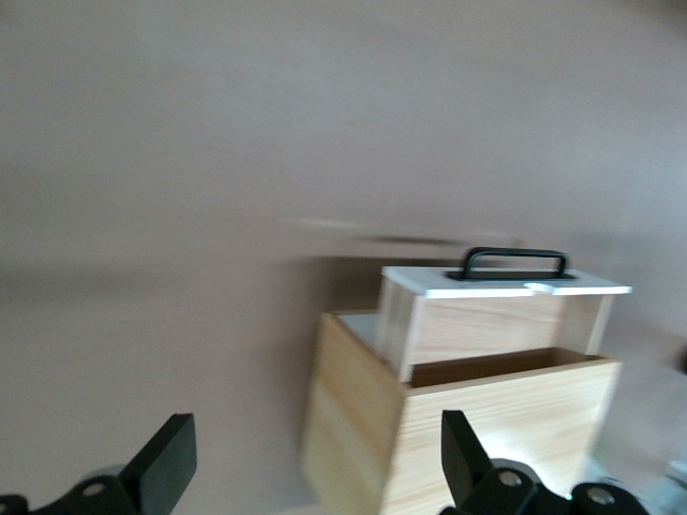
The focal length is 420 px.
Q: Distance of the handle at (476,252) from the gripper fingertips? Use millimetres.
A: 336 millimetres.
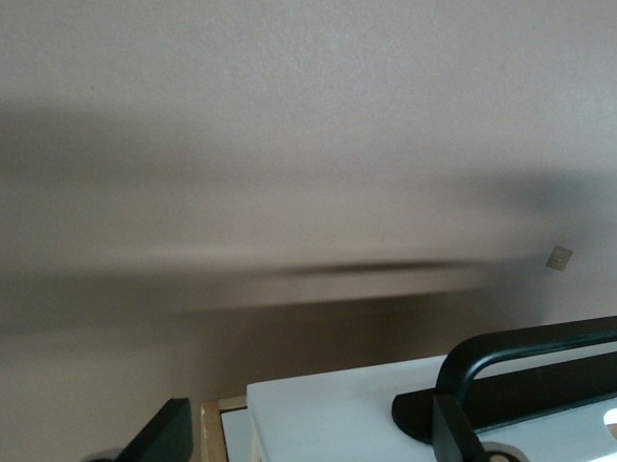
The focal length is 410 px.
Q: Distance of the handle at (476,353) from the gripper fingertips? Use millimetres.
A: 71 millimetres.
